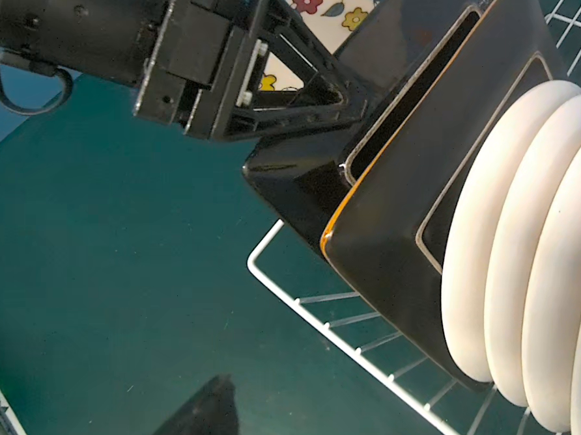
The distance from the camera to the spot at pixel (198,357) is 45.4 cm.
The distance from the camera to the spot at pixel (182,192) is 54.0 cm.
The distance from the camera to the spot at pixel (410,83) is 24.6 cm.
